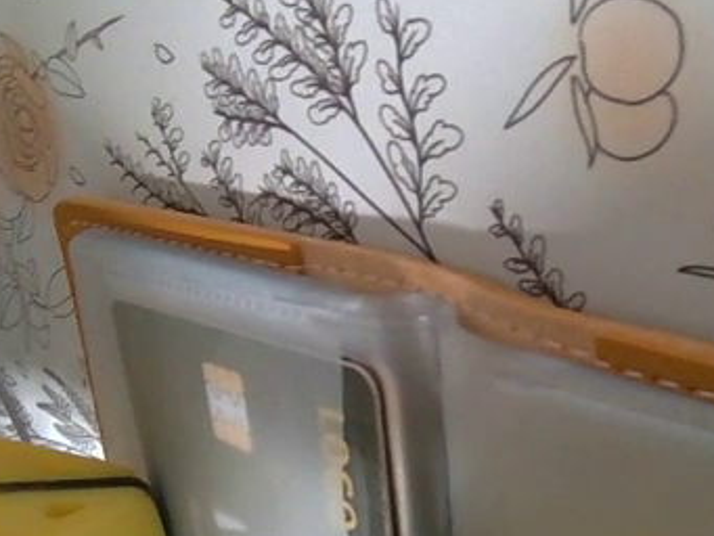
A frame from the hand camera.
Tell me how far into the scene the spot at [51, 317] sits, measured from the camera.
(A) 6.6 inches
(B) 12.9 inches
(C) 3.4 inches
A
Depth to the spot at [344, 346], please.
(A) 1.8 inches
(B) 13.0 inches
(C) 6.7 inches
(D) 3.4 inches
D
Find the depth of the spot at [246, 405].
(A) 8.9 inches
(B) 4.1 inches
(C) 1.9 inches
B
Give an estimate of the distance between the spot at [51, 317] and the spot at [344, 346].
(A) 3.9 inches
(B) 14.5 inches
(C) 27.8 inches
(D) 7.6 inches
A
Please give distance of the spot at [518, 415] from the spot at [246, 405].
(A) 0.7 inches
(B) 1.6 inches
B
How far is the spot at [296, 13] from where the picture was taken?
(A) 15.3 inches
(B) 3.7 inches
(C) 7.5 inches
B
